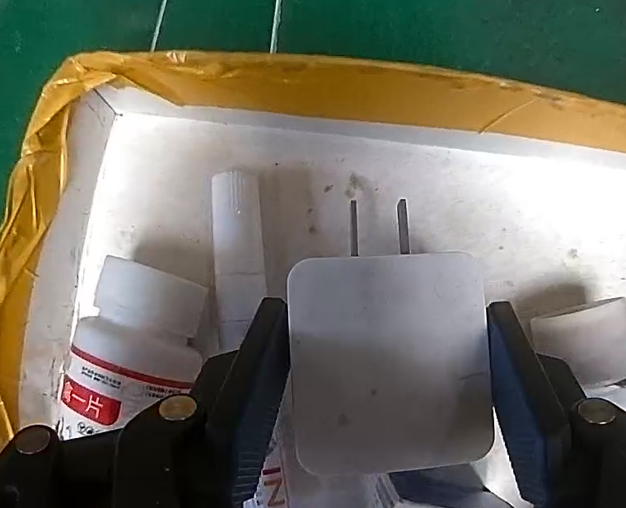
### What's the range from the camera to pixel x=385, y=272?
0.110 metres

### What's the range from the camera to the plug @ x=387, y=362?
0.108 metres

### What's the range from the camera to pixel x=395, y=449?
0.106 metres

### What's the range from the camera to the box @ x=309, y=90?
0.127 metres

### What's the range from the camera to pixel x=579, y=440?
0.071 metres

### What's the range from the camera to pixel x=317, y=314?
0.110 metres

